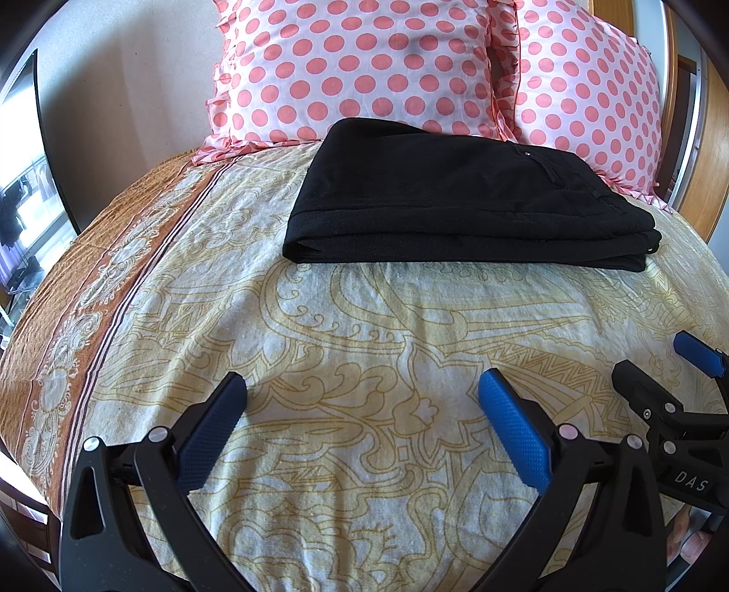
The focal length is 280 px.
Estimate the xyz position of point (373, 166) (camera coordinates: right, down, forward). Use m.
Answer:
(0.008, -0.112, 0.220)

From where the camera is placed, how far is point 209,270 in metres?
0.168

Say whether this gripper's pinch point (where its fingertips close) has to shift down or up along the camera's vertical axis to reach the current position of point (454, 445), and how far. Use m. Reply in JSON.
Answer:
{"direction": "down", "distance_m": 0.024}

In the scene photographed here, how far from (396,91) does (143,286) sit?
0.370 m

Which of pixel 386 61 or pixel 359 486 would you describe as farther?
pixel 386 61

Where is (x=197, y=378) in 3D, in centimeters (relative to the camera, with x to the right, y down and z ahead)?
(-7.9, 3.8, 11.3)

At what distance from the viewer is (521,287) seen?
153 mm

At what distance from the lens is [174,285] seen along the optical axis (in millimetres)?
158

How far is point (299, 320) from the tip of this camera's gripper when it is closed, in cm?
4.1

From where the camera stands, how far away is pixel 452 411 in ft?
0.347

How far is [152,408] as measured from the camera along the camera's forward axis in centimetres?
9.9

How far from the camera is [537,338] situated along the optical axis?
128 millimetres

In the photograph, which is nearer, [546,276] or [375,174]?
[546,276]

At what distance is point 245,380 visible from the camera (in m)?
0.115

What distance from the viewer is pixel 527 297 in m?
0.148

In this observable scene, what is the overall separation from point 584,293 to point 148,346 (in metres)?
0.277

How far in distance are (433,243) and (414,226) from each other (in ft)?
0.047

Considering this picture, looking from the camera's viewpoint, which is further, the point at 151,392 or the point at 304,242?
the point at 304,242

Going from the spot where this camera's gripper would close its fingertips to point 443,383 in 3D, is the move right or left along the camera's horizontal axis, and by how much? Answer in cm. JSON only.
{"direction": "right", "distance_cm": 3.5}

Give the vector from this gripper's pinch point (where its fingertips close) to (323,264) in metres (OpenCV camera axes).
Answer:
(-0.024, -0.055, 0.037)

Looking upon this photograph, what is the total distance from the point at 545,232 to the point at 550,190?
87 mm

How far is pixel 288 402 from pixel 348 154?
0.672ft

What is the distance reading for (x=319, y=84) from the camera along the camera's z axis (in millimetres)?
296

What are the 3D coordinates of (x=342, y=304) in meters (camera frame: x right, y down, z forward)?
(-0.011, 0.004, 0.146)

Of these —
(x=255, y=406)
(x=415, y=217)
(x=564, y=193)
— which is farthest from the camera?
(x=564, y=193)

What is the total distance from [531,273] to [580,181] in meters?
0.170

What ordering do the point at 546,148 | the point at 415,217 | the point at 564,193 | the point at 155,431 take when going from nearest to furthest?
the point at 155,431
the point at 415,217
the point at 564,193
the point at 546,148
